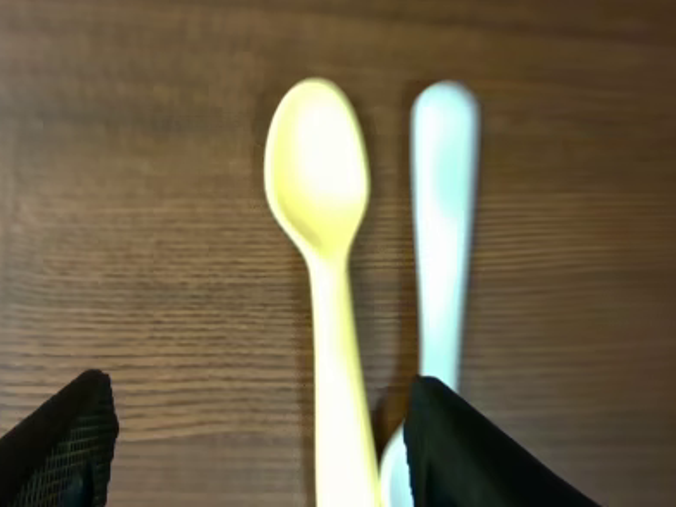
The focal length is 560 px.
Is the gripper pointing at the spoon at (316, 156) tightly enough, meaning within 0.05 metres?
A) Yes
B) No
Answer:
A
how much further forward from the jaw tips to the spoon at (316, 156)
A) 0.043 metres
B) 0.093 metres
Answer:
B
